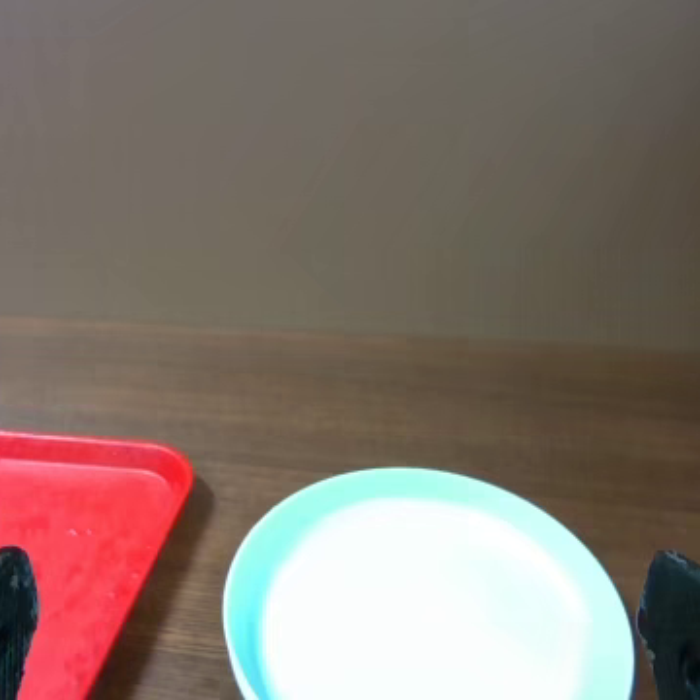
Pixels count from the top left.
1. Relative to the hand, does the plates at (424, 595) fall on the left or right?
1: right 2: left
1
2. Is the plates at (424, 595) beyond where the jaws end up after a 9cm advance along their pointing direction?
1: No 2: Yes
2
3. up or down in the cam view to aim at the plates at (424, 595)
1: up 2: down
2
